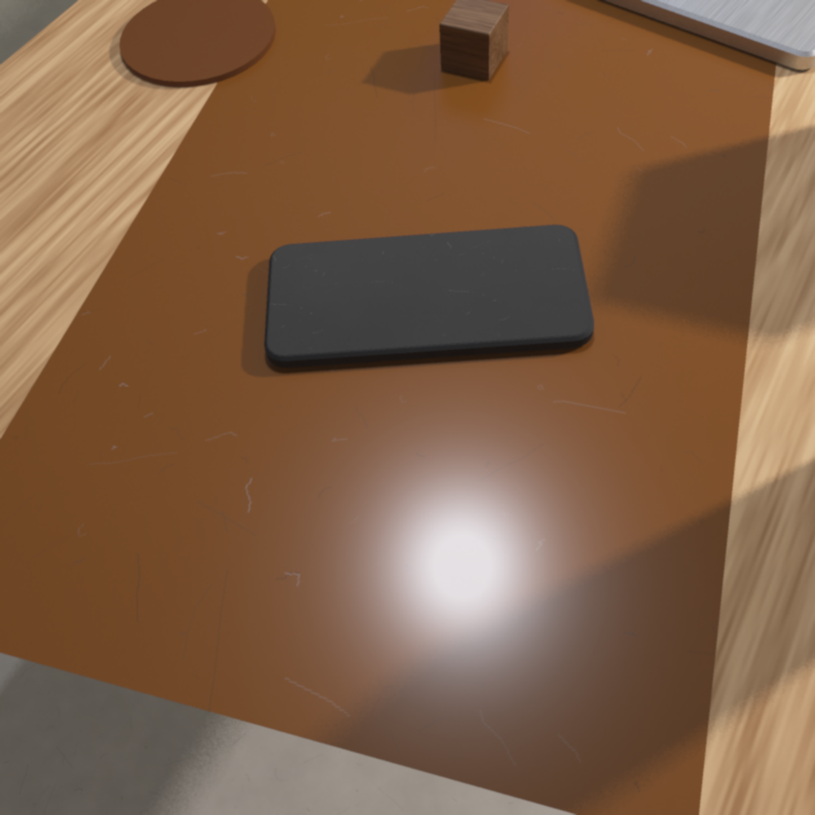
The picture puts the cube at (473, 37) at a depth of 20 in.
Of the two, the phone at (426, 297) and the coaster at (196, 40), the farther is the coaster.
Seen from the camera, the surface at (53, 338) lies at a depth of 17 in.
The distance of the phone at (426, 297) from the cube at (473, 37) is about 7 in.
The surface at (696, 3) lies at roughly 21 in from the camera.
